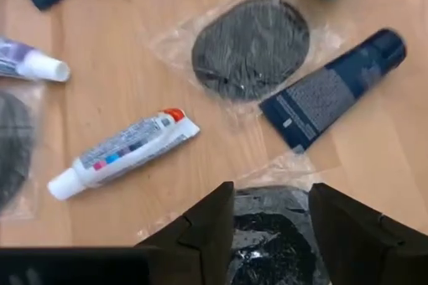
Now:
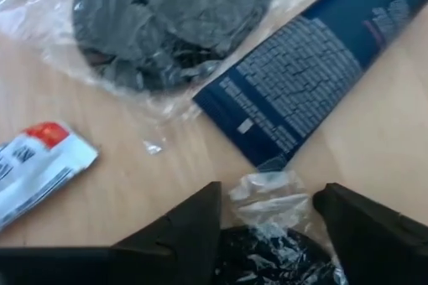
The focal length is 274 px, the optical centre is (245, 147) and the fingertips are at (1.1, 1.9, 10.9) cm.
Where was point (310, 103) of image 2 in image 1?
[325, 113]
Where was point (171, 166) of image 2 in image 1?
[241, 142]
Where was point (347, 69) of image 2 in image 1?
[347, 98]
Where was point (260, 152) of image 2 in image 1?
[294, 139]
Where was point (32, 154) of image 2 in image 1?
[169, 123]
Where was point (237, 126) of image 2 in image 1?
[283, 123]
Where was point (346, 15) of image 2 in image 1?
[347, 69]
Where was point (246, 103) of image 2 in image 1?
[289, 110]
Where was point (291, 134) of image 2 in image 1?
[313, 129]
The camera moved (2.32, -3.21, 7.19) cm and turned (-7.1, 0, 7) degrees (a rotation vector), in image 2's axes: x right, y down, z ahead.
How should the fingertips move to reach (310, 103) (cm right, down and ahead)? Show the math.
In image 1: (325, 113)
Lens distortion: small
Corrected for the turn = (325, 113) rotated by (7.1, 0, -7) degrees = (320, 68)
Shift in y = 68 - 103 = -35 px
Pixels from centre = 68 - 147 = -79 px
Depth = (focal length * move down - pixels from centre * move ahead) / shift = (274 * (-3.21) - (-79) * 7.19) / (-35) = (-879.54 - (-568.01)) / (-35) = -311.53 / (-35) = 8.9 cm
Right of the camera = (x - centre x) * depth / focal length = (310 - 245) * 8.9 / 274 = 2.1 cm
Down from the camera = (y - centre y) * depth / focal length = (103 - 147) * 8.9 / 274 = -1.4 cm
Offset = (right, down, depth) - fingertips = (2.1, -1.4, 8.9) - (1.1, 1.9, 10.9) = (1.0, -3.3, -2.0) cm
Between the fingers? no
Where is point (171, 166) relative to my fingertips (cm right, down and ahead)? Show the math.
In image 1: (241, 142)
Lens distortion: small
Corrected for the turn = (241, 142) rotated by (7.1, 0, -7) degrees = (238, 108)
Shift in x = 238 - 171 = 67 px
Pixels from centre = 238 - 245 = -7 px
Depth = (focal length * move right - pixels from centre * move ahead) / shift = (274 * 2.32 - (-7) * 7.19) / 67 = (635.68 - (-50.33)) / 67 = 686.01 / 67 = 10.2 cm
Right of the camera = (x - centre x) * depth / focal length = (171 - 245) * 10.2 / 274 = -2.8 cm
Down from the camera = (y - centre y) * depth / focal length = (166 - 147) * 10.2 / 274 = 0.7 cm
Offset = (right, down, depth) - fingertips = (-2.8, 0.7, 10.2) - (1.1, 1.9, 10.9) = (-3.9, -1.2, -0.7) cm
Between the fingers? maybe
